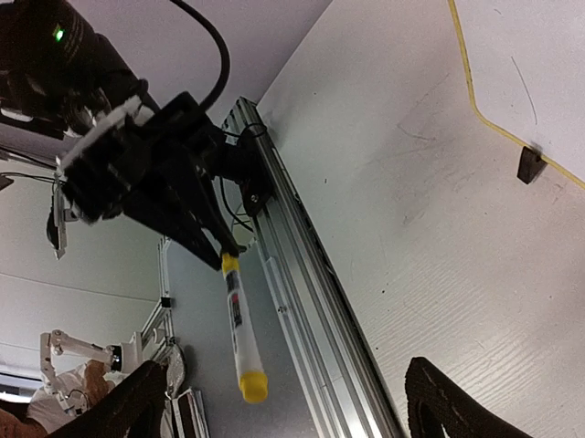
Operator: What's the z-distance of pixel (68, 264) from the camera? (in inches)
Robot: 51.9 inches
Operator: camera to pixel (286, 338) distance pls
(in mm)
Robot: 405 millimetres
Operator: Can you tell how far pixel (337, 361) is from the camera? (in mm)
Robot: 334 millimetres
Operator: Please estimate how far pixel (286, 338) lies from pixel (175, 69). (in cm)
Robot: 54.9 centimetres
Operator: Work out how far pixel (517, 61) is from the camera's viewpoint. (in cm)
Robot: 15.4 centimetres
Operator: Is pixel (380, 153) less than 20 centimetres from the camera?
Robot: no
